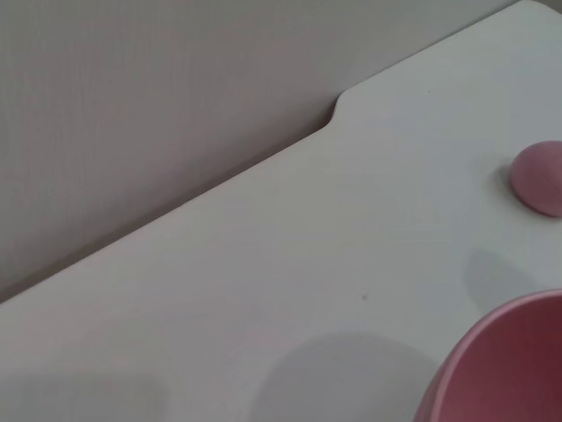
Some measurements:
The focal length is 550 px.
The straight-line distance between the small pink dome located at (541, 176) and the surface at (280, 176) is 20.9cm.
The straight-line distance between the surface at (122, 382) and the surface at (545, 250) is 33.0cm.
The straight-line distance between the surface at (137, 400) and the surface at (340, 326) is 13.3cm.
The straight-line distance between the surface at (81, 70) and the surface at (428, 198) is 28.5cm.
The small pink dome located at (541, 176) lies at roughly 44.6cm from the camera.
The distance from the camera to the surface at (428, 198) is 44.9cm.
